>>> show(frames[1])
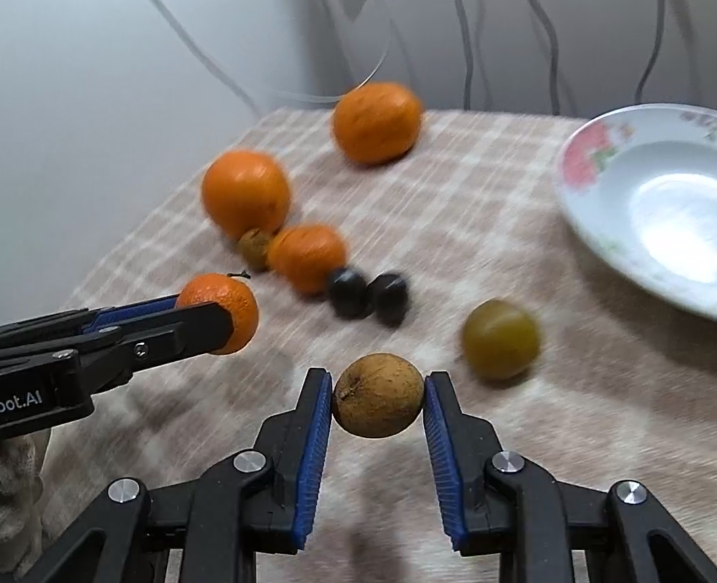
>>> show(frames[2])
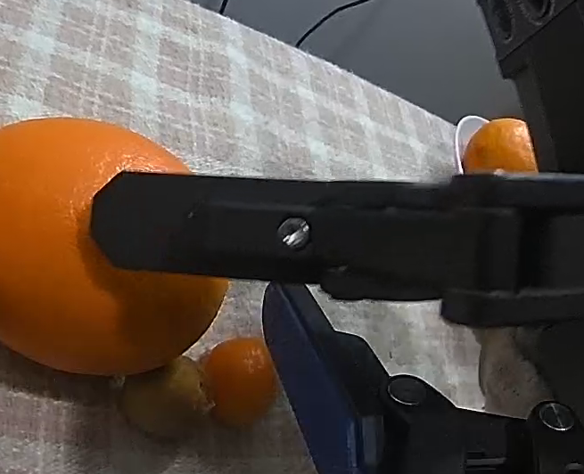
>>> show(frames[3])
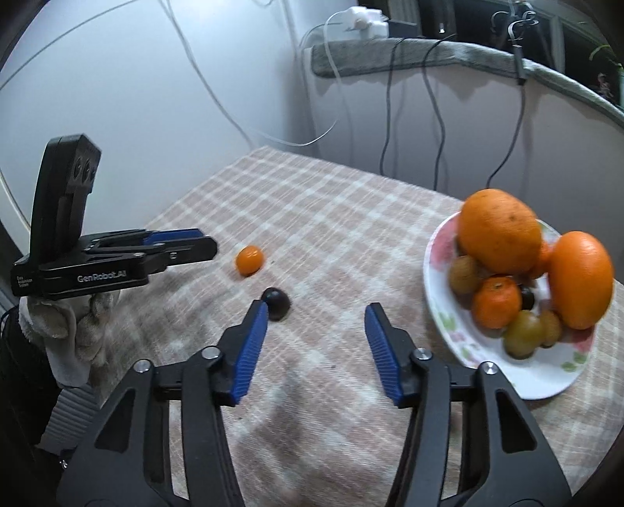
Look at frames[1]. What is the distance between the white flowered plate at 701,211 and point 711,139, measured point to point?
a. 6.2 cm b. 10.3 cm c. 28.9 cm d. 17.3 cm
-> a
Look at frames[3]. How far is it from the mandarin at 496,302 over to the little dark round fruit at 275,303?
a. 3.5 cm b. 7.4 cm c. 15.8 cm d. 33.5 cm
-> c
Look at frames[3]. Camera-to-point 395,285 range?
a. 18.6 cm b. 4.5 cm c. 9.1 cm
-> a
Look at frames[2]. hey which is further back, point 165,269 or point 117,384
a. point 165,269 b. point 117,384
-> b
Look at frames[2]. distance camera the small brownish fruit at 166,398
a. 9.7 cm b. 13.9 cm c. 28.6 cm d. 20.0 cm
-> b
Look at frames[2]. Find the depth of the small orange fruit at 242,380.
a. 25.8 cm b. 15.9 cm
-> b
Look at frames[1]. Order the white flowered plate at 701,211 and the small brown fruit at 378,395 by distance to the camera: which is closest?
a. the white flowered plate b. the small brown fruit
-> b
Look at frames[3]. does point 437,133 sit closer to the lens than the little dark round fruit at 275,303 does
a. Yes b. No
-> b
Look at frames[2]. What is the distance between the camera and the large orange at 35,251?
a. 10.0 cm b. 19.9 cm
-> a
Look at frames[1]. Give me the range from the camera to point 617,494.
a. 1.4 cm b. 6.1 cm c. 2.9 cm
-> b
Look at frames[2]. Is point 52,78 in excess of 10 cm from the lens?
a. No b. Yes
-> b
